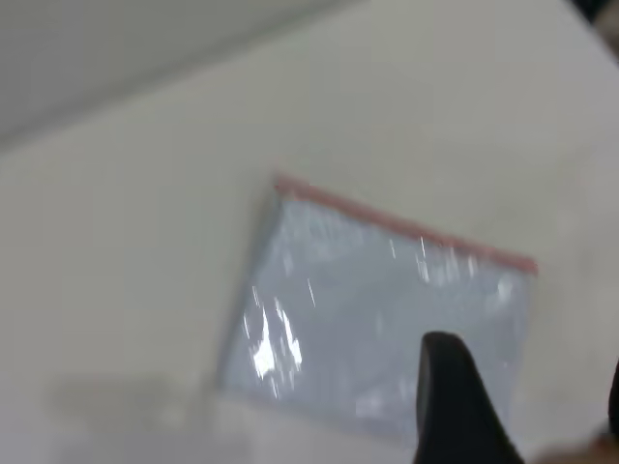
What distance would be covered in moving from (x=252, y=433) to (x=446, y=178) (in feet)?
1.203

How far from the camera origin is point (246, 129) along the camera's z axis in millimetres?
659

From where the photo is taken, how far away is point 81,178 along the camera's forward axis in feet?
1.943

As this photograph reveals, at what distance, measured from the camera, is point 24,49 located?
522 mm

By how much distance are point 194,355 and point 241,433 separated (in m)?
0.086

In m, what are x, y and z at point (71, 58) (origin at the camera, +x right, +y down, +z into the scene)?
(-0.231, -0.171, 0.564)

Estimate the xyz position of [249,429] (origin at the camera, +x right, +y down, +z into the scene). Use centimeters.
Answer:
(-6.4, 18.2, 56.6)

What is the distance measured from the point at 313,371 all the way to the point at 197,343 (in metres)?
0.119

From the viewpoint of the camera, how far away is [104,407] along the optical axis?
53.8cm

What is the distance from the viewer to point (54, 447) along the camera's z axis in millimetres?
518

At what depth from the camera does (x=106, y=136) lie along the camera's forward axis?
612mm

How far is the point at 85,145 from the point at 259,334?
0.853 feet

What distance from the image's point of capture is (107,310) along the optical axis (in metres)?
0.562

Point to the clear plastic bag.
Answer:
[377,330]

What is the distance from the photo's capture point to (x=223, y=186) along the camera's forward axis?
631 millimetres
